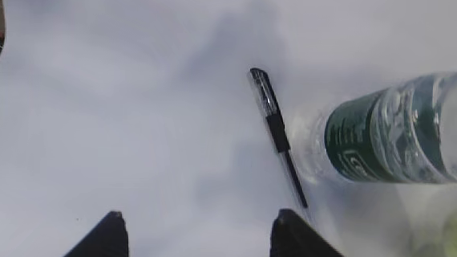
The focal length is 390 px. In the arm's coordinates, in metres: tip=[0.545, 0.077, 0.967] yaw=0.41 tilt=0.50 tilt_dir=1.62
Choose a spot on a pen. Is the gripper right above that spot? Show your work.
Pen: pixel (277, 134)
Going straight down, the gripper lands at: (149, 182)
Gap right in the picture ≈ 0.101 m
Gap up in the picture ≈ 0.036 m
Picture right, in the arm's axes = (cos(yaw), sin(yaw)) = (cos(0.41), sin(0.41)) = (0.917, 0.399)
Picture up, in the arm's axes = (-sin(yaw), cos(yaw)) = (-0.399, 0.917)
Move = gap right * picture right + gap up * picture up = 0.101 * (0.917, 0.399) + 0.036 * (-0.399, 0.917) = (0.078, 0.073) m
New position = tip + move = (0.545, 0.077) + (0.078, 0.073) = (0.623, 0.150) m
Length of the move = sqrt(0.078^2 + 0.073^2) = 0.107 m
Lined up (within 0.02 m)? 0.107 >= 0.02, so no
